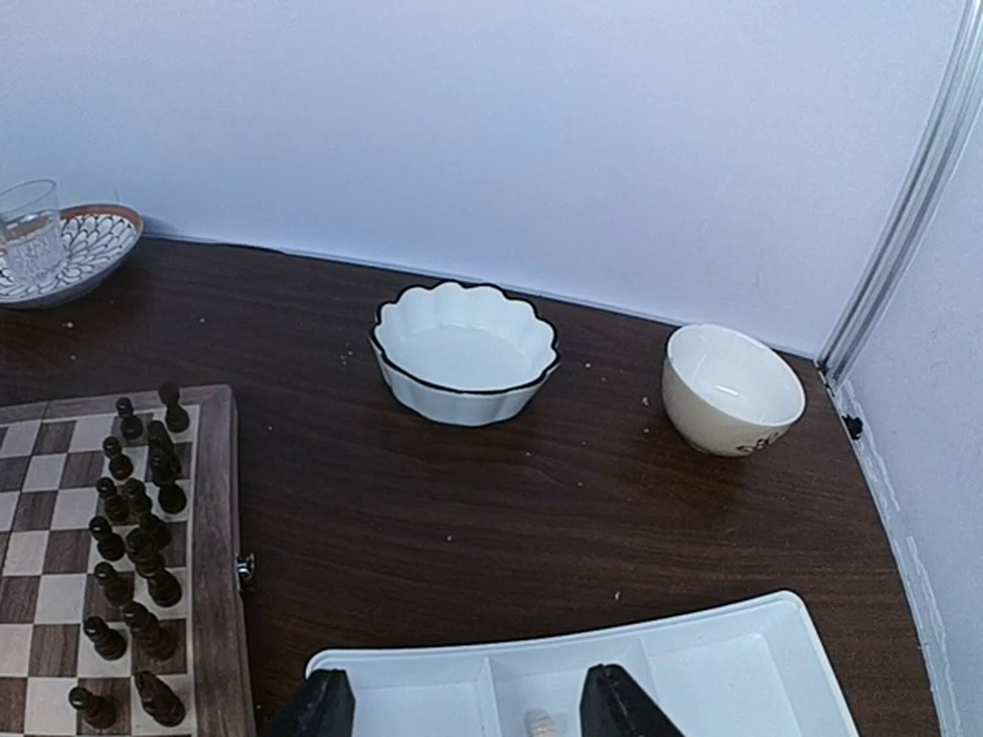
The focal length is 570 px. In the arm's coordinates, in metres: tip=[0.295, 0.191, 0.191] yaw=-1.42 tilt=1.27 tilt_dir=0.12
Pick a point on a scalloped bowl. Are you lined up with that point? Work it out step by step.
Scalloped bowl: at (463, 353)
Where the gripper would land, going straight down: below the image
Error right in the image ≈ 0.015 m
Error up in the image ≈ 0.331 m
Image right, in the arm's axes = (cos(yaw), sin(yaw)) = (cos(-1.42), sin(-1.42)) = (0.150, -0.989)
Image up, in the arm's axes = (-sin(yaw), cos(yaw)) = (0.989, 0.150)
Move = error right × image right + error up × image up = 0.015 × (0.150, -0.989) + 0.331 × (0.989, 0.150) = (0.330, 0.035) m
Goal = tip + move = (0.295, 0.191) + (0.330, 0.035) = (0.625, 0.226) m
Length of the move = √(0.330² + 0.035²) = 0.332 m
Lined up (within 0.02 m)? 0.332 ≥ 0.02, so no
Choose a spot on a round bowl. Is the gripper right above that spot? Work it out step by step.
Round bowl: at (762, 398)
Where the gripper would land, going straight down: below the image
Error right in the image ≈ 0.257 m
Error up in the image ≈ 0.276 m
Image right, in the arm's axes = (cos(yaw), sin(yaw)) = (cos(-1.42), sin(-1.42)) = (0.150, -0.989)
Image up, in the arm's axes = (-sin(yaw), cos(yaw)) = (0.989, 0.150)
Move = error right × image right + error up × image up = 0.257 × (0.150, -0.989) + 0.276 × (0.989, 0.150) = (0.312, -0.213) m
Goal = tip + move = (0.295, 0.191) + (0.312, -0.213) = (0.607, -0.022) m
Length of the move = √(0.312² + (-0.213)²) = 0.378 m
Lined up (within 0.02 m)? 0.378 ≥ 0.02, so no
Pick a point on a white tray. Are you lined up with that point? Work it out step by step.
White tray: at (740, 674)
Where the gripper would land, going straight down: below the image
Error right in the image ≈ 0.177 m
Error up in the image ≈ 0.065 m
Image right, in the arm's axes = (cos(yaw), sin(yaw)) = (cos(-1.42), sin(-1.42)) = (0.150, -0.989)
Image up, in the arm's axes = (-sin(yaw), cos(yaw)) = (0.989, 0.150)
Move = error right × image right + error up × image up = 0.177 × (0.150, -0.989) + 0.065 × (0.989, 0.150) = (0.091, -0.165) m
Goal = tip + move = (0.295, 0.191) + (0.091, -0.165) = (0.386, 0.026) m
Length of the move = √(0.091² + (-0.165)²) = 0.188 m
Lined up (within 0.02 m)? 0.188 ≥ 0.02, so no
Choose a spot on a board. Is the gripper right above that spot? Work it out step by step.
Board: at (9, 589)
Where the gripper would land, going straight down: below the image
Error right in the image ≈ -0.238 m
Error up in the image ≈ 0.070 m
Image right, in the arm's axes = (cos(yaw), sin(yaw)) = (cos(-1.42), sin(-1.42)) = (0.150, -0.989)
Image up, in the arm's axes = (-sin(yaw), cos(yaw)) = (0.989, 0.150)
Move = error right × image right + error up × image up = -0.238 × (0.150, -0.989) + 0.070 × (0.989, 0.150) = (0.034, 0.246) m
Goal = tip + move = (0.295, 0.191) + (0.034, 0.246) = (0.329, 0.437) m
Length of the move = √(0.034² + 0.246²) = 0.248 m
Lined up (within 0.02 m)? 0.248 ≥ 0.02, so no
